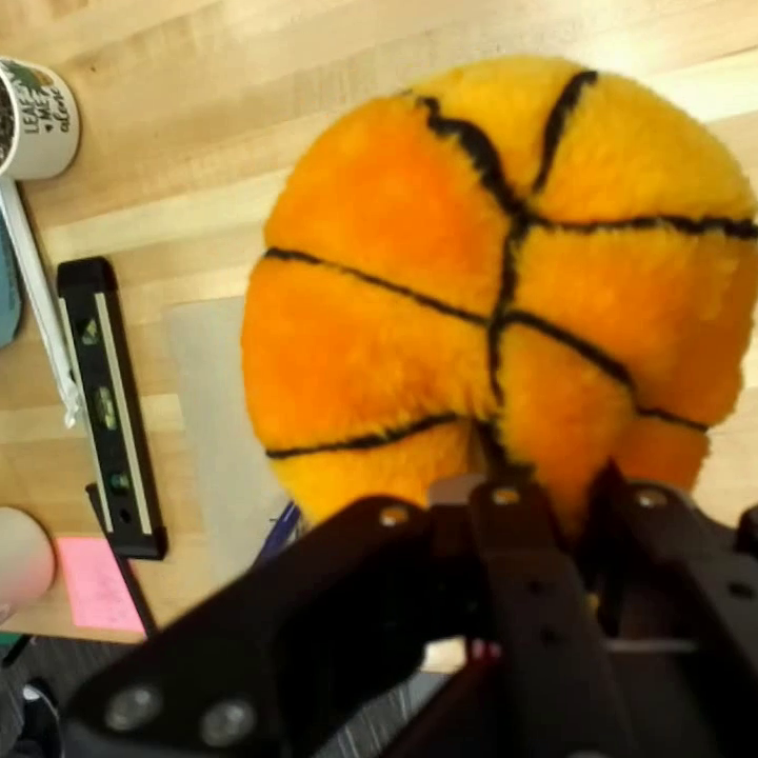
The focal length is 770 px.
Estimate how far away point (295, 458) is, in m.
0.154
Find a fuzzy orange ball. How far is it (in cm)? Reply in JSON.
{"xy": [505, 277], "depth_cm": 13.6}
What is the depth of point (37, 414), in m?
0.596
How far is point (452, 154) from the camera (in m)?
0.137
